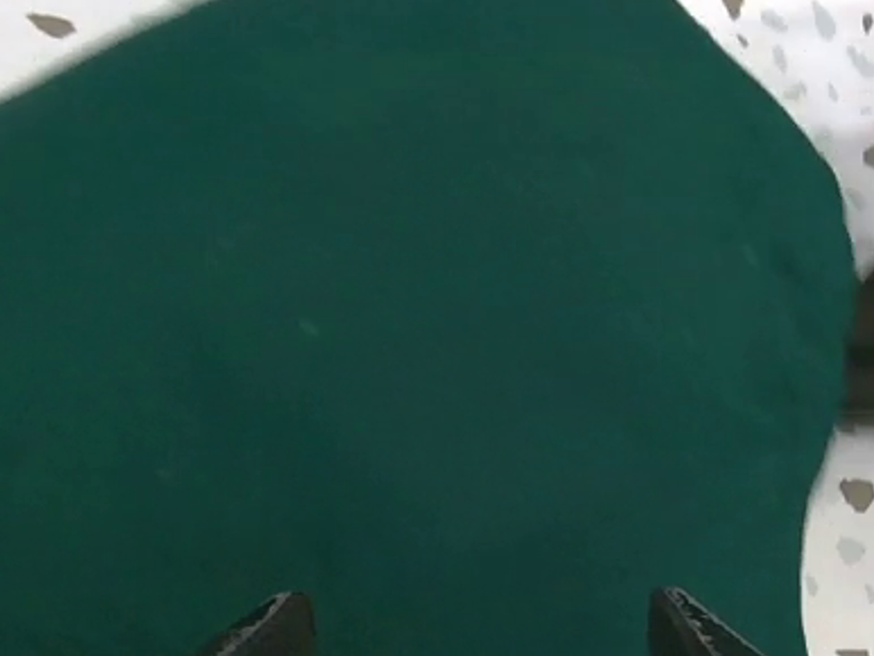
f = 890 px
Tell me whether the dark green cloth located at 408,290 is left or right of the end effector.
For the dark green cloth located at 408,290, it's left.
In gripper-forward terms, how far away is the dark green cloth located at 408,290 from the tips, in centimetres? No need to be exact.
16 cm.
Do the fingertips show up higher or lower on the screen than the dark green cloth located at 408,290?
In the shot, the fingertips appear lower than the dark green cloth located at 408,290.
